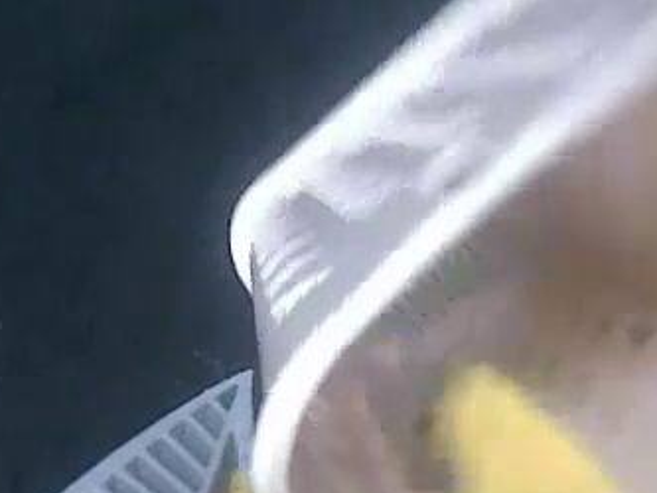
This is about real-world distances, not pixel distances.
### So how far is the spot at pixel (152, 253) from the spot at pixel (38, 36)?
60 mm.

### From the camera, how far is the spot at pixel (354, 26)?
239 mm.

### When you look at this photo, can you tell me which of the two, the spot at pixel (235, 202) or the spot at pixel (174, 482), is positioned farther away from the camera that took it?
The spot at pixel (235, 202).

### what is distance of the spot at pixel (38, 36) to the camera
227 mm.

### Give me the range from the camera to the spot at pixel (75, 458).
236 mm.

